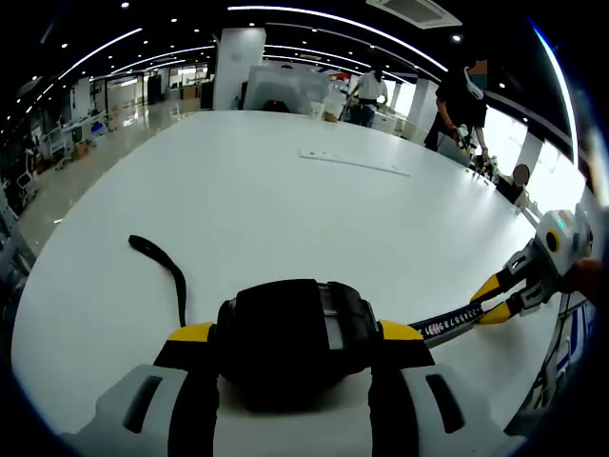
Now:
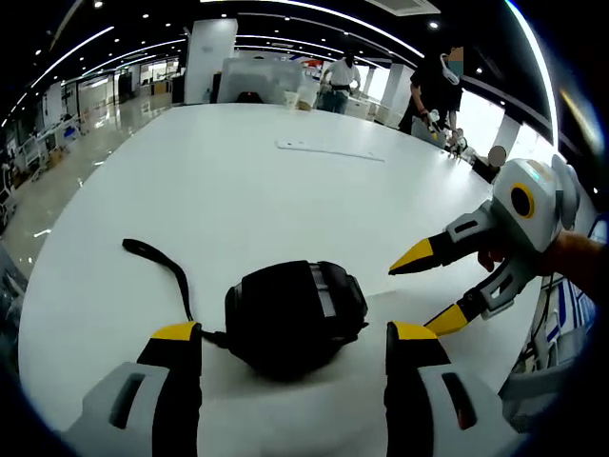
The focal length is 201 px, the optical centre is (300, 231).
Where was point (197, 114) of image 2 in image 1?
[222, 119]
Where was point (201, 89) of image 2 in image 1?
[229, 96]
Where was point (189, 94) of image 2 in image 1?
[218, 100]
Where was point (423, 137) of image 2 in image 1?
[449, 154]
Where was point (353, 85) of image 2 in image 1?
[380, 100]
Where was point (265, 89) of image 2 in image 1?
[292, 100]
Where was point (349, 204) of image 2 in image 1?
[369, 219]
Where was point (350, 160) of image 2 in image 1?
[373, 173]
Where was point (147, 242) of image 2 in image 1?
[152, 241]
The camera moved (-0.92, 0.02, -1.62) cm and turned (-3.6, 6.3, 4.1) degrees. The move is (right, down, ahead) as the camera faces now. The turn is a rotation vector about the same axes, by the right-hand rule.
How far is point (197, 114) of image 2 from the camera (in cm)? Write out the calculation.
In image 1: (222, 119)
Lens distortion: too large to triangulate
Depth by eye ~ 58.9 cm
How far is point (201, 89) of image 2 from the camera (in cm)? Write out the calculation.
In image 1: (229, 96)
Lens distortion: too large to triangulate
Depth by eye ~ 308.3 cm
